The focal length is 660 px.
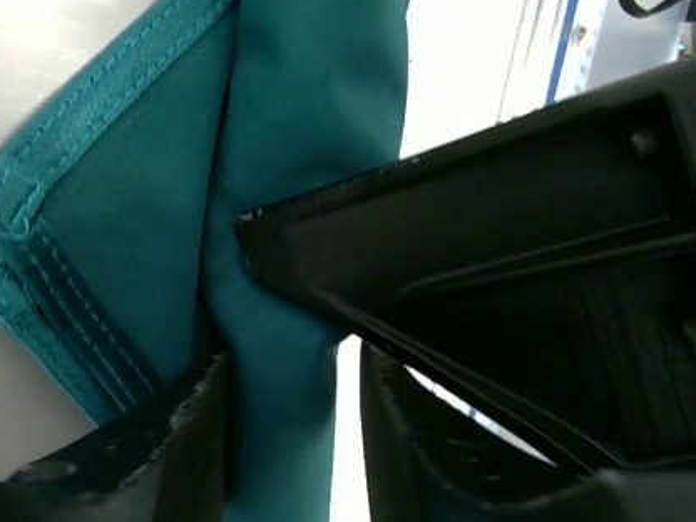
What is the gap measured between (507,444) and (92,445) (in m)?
0.06

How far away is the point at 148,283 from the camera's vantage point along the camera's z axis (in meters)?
0.12

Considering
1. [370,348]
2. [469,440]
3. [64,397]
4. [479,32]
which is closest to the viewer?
[469,440]

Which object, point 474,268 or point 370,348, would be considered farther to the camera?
point 370,348

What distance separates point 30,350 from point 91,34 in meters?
0.05

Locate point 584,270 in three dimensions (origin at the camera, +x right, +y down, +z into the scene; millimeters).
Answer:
(37, 1, 106)

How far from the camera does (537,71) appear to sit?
0.31 m

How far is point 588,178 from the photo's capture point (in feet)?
0.34

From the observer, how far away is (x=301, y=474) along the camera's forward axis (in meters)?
0.14

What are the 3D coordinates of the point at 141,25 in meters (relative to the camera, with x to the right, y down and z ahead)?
(-0.034, -0.039, 0.106)

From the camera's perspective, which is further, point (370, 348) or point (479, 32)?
point (479, 32)

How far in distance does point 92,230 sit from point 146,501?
0.05 meters

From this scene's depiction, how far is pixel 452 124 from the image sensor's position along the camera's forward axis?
235 millimetres

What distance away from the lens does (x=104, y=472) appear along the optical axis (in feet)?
0.24

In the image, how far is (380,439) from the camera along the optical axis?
10.8 centimetres

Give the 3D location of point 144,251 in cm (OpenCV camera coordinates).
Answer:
(-3.7, -0.2, 11.8)

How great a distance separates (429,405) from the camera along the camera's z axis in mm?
102

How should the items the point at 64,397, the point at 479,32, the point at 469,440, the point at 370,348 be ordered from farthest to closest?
the point at 479,32, the point at 370,348, the point at 64,397, the point at 469,440

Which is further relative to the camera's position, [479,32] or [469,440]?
[479,32]

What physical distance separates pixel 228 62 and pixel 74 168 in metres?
0.04

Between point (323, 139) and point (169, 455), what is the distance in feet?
0.22

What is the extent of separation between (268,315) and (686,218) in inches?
2.89

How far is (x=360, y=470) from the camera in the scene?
24.4 centimetres
